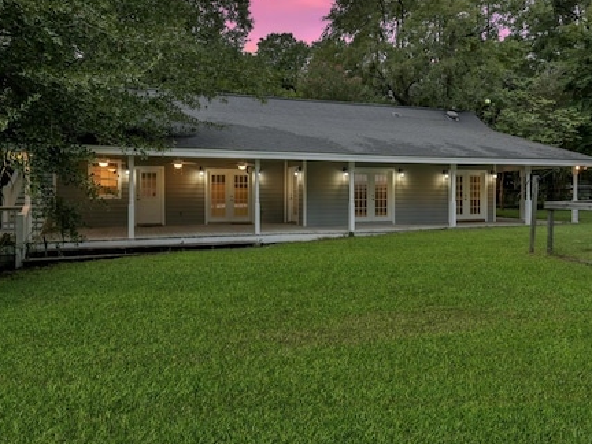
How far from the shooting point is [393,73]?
25.2 m

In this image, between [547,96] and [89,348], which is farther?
[547,96]

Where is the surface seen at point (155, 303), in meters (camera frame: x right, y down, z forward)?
(-1.67, 0.96, 5.74)

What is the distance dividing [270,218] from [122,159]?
15.2ft

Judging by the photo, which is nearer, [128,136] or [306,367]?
[306,367]

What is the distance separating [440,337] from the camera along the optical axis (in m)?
4.56

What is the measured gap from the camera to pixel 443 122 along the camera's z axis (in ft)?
61.9

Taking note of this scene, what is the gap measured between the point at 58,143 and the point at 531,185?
13507mm

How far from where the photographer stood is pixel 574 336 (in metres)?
4.63

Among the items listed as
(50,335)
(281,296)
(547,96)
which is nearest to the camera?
(50,335)

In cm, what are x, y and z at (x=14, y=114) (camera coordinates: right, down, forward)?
(-332, -127, 551)

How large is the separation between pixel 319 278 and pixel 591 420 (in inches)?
172

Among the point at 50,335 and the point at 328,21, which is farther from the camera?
the point at 328,21

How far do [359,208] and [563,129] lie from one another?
13.5 m

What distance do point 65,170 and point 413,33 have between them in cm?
2180

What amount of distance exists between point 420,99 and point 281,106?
11.2 meters

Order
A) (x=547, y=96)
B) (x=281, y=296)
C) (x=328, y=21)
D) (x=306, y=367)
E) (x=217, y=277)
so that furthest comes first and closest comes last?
(x=328, y=21)
(x=547, y=96)
(x=217, y=277)
(x=281, y=296)
(x=306, y=367)

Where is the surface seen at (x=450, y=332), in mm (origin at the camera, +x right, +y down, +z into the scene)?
(1430, 1023, 4735)

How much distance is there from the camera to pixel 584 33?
23.6 metres

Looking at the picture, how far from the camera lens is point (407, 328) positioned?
487 cm

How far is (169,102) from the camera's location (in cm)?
928

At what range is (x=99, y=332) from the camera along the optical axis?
462cm

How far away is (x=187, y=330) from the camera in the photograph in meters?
4.68
